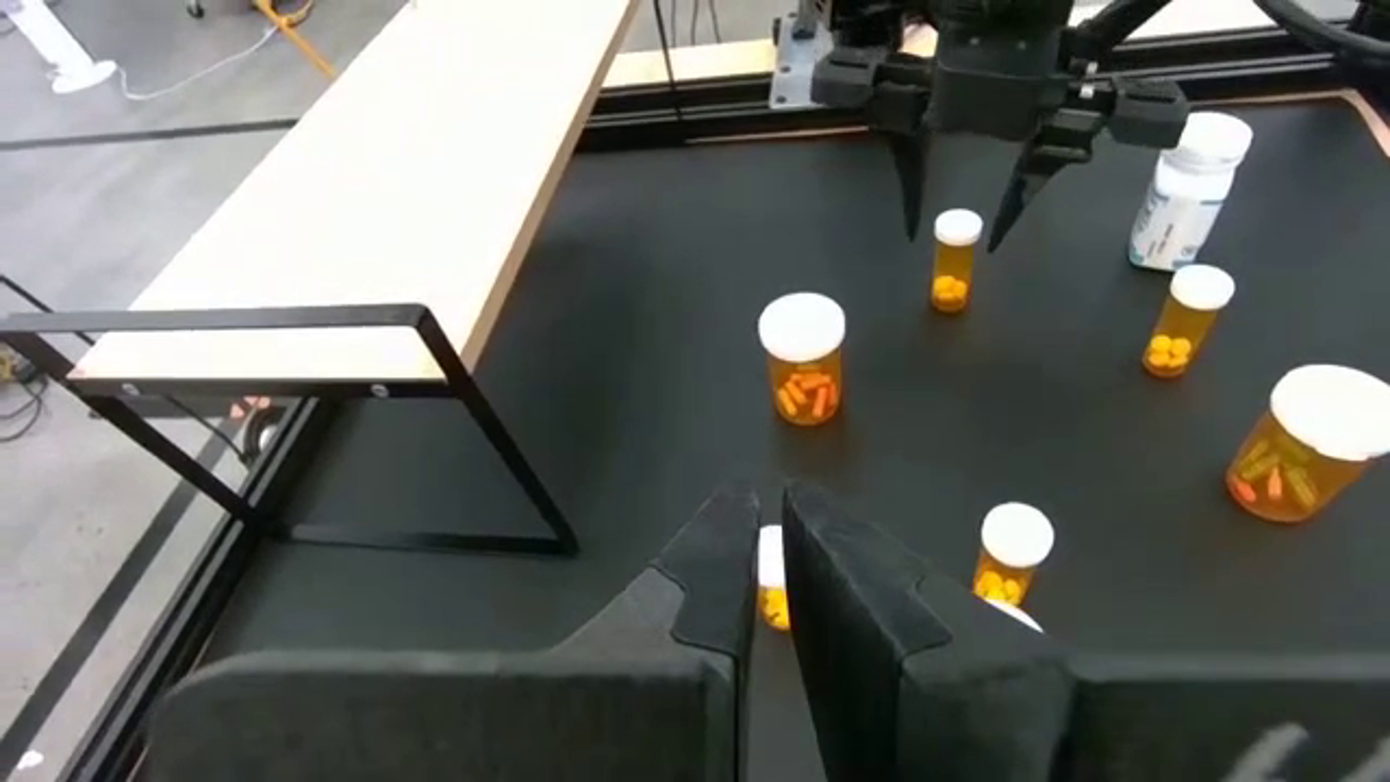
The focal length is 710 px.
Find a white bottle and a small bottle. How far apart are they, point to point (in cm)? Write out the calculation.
White bottle: at (1193, 185), depth: about 39.5 cm
Small bottle: at (954, 257), depth: about 41.7 cm
Gap across the image: about 13.4 cm
Depth gap = 41.7 - 39.5 = 2.2 cm
Straight-line distance = sqrt(gap across the image^2 + depth gap^2) = sqrt(13.4^2 + 2.2^2) = 13.6 cm
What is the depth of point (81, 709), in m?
1.327
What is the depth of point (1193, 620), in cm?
31.2
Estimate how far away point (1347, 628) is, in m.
0.300
